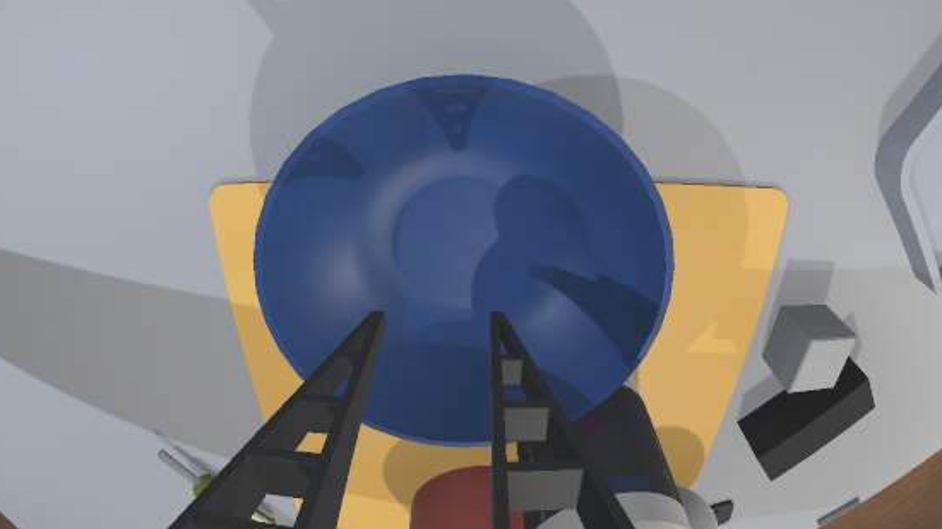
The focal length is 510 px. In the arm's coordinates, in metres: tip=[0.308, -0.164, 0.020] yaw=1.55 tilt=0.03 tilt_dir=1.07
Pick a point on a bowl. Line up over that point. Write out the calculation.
Bowl: at (461, 245)
Going straight down, the gripper lands at: (444, 248)
Offset right in the image ≈ 0.006 m
Offset up in the image ≈ 0.001 m
Image right, in the arm's axes = (cos(yaw), sin(yaw)) = (cos(1.55), sin(1.55)) = (0.021, 1.000)
Image up, in the arm's axes = (-sin(yaw), cos(yaw)) = (-1.000, 0.021)
Move = offset right × image right + offset up × image up = 0.006 × (0.021, 1.000) + 0.001 × (-1.000, 0.021) = (-0.001, 0.006) m
Target = tip + move = (0.308, -0.164) + (-0.001, 0.006) = (0.307, -0.158) m
Distance to move = √((-0.001)² + 0.006²) = 0.006 m
Already lined up (within 0.02 m)? 0.006 < 0.02, so yes
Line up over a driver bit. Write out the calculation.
Driver bit: at (838, 511)
Going straight down, the gripper lands at: (444, 248)
Offset right in the image ≈ 0.323 m
Offset up in the image ≈ -0.256 m
Image right, in the arm's axes = (cos(yaw), sin(yaw)) = (cos(1.55), sin(1.55)) = (0.021, 1.000)
Image up, in the arm's axes = (-sin(yaw), cos(yaw)) = (-1.000, 0.021)
Move = offset right × image right + offset up × image up = 0.323 × (0.021, 1.000) + (-0.256) × (-1.000, 0.021) = (0.263, 0.318) m
Target = tip + move = (0.308, -0.164) + (0.263, 0.318) = (0.571, 0.154) m
Distance to move = √(0.263² + 0.318²) = 0.413 m
Already lined up (within 0.02 m)? 0.413 ≥ 0.02, so no
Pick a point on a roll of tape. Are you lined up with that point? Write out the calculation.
Roll of tape: at (449, 524)
Going straight down, the gripper lands at: (444, 248)
Offset right in the image ≈ -0.002 m
Offset up in the image ≈ -0.139 m
Image right, in the arm's axes = (cos(yaw), sin(yaw)) = (cos(1.55), sin(1.55)) = (0.021, 1.000)
Image up, in the arm's axes = (-sin(yaw), cos(yaw)) = (-1.000, 0.021)
Move = offset right × image right + offset up × image up = -0.002 × (0.021, 1.000) + (-0.139) × (-1.000, 0.021) = (0.139, -0.005) m
Target = tip + move = (0.308, -0.164) + (0.139, -0.005) = (0.447, -0.169) m
Distance to move = √(0.139² + (-0.005)²) = 0.139 m
Lined up (within 0.02 m)? 0.139 ≥ 0.02, so no
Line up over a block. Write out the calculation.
Block: at (807, 346)
Going straight down, the gripper lands at: (444, 248)
Offset right in the image ≈ 0.166 m
Offset up in the image ≈ -0.041 m
Image right, in the arm's axes = (cos(yaw), sin(yaw)) = (cos(1.55), sin(1.55)) = (0.021, 1.000)
Image up, in the arm's axes = (-sin(yaw), cos(yaw)) = (-1.000, 0.021)
Move = offset right × image right + offset up × image up = 0.166 × (0.021, 1.000) + (-0.041) × (-1.000, 0.021) = (0.044, 0.165) m
Target = tip + move = (0.308, -0.164) + (0.044, 0.165) = (0.352, 0.001) m
Distance to move = √(0.044² + 0.165²) = 0.171 m
Already lined up (within 0.02 m)? 0.171 ≥ 0.02, so no
